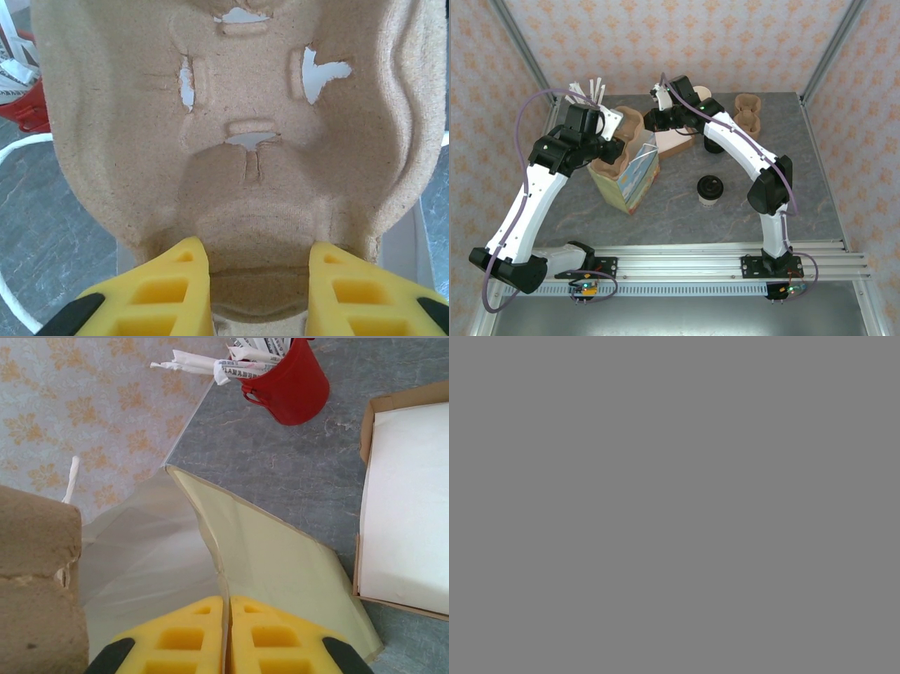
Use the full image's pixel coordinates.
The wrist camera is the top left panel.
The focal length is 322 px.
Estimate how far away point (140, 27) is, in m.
0.102
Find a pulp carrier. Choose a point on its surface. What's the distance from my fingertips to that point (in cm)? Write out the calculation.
Where the fingertips would meet: at (259, 259), depth ≈ 9.4 cm
Pulp carrier: at (242, 42), depth ≈ 11.4 cm
Forward = object depth − fingertip depth = 11.4 − 9.4 = 2.0 cm
Right of the fingertips ≈ -0.5 cm
Down from the fingertips ≈ -7.0 cm
Straight-line distance = √(forward² + right² + down²) = √(2.0² + (-0.5)² + (-7.0)²) = 7.3 cm
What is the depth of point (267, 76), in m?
0.118
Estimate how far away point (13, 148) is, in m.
0.425
